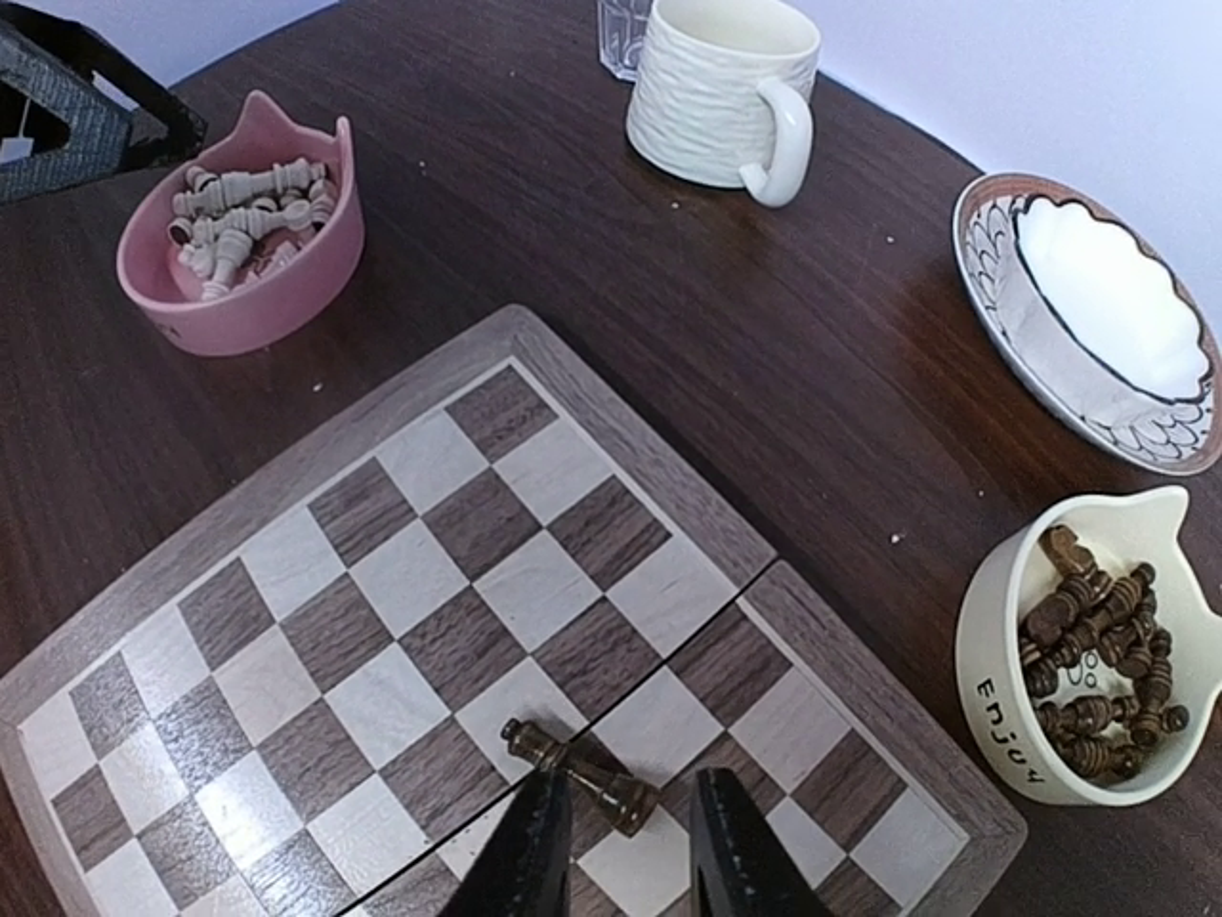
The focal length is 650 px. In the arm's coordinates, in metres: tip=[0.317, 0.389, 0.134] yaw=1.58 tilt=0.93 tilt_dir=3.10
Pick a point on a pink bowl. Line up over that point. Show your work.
Pink bowl: at (239, 323)
Going straight down, the gripper lands at: (608, 794)
Gap right in the picture ≈ -0.161 m
Gap up in the picture ≈ 0.173 m
Picture right, in the arm's axes = (cos(yaw), sin(yaw)) = (cos(1.58), sin(1.58)) = (-0.009, 1.000)
Picture up, in the arm's axes = (-sin(yaw), cos(yaw)) = (-1.000, -0.009)
Move = gap right × picture right + gap up × picture up = -0.161 × (-0.009, 1.000) + 0.173 × (-1.000, -0.009) = (-0.172, -0.163) m
Goal = tip + move = (0.317, 0.389) + (-0.172, -0.163) = (0.145, 0.226) m
Length of the move = √((-0.172)² + (-0.163)²) = 0.237 m
Already lined up (within 0.02 m)? 0.237 ≥ 0.02, so no
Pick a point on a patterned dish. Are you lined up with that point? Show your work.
Patterned dish: at (1159, 434)
Going straight down, the gripper lands at: (608, 794)
Gap right in the picture ≈ 0.299 m
Gap up in the picture ≈ 0.140 m
Picture right, in the arm's axes = (cos(yaw), sin(yaw)) = (cos(1.58), sin(1.58)) = (-0.009, 1.000)
Picture up, in the arm's axes = (-sin(yaw), cos(yaw)) = (-1.000, -0.009)
Move = gap right × picture right + gap up × picture up = 0.299 × (-0.009, 1.000) + 0.140 × (-1.000, -0.009) = (-0.143, 0.298) m
Goal = tip + move = (0.317, 0.389) + (-0.143, 0.298) = (0.174, 0.687) m
Length of the move = √((-0.143)² + 0.298²) = 0.331 m
Lined up (within 0.02 m)? 0.331 ≥ 0.02, so no
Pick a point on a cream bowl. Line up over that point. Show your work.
Cream bowl: at (1127, 530)
Going straight down, the gripper lands at: (608, 794)
Gap right in the picture ≈ 0.225 m
Gap up in the picture ≈ 0.080 m
Picture right, in the arm's axes = (cos(yaw), sin(yaw)) = (cos(1.58), sin(1.58)) = (-0.009, 1.000)
Picture up, in the arm's axes = (-sin(yaw), cos(yaw)) = (-1.000, -0.009)
Move = gap right × picture right + gap up × picture up = 0.225 × (-0.009, 1.000) + 0.080 × (-1.000, -0.009) = (-0.082, 0.224) m
Goal = tip + move = (0.317, 0.389) + (-0.082, 0.224) = (0.235, 0.613) m
Length of the move = √((-0.082)² + 0.224²) = 0.239 m
Already lined up (within 0.02 m)? 0.239 ≥ 0.02, so no
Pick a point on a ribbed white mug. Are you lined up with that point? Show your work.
Ribbed white mug: at (718, 113)
Going straight down, the gripper lands at: (608, 794)
Gap right in the picture ≈ 0.053 m
Gap up in the picture ≈ 0.292 m
Picture right, in the arm's axes = (cos(yaw), sin(yaw)) = (cos(1.58), sin(1.58)) = (-0.009, 1.000)
Picture up, in the arm's axes = (-sin(yaw), cos(yaw)) = (-1.000, -0.009)
Move = gap right × picture right + gap up × picture up = 0.053 × (-0.009, 1.000) + 0.292 × (-1.000, -0.009) = (-0.292, 0.050) m
Goal = tip + move = (0.317, 0.389) + (-0.292, 0.050) = (0.025, 0.439) m
Length of the move = √((-0.292)² + 0.050²) = 0.296 m
Lined up (within 0.02 m)? 0.296 ≥ 0.02, so no
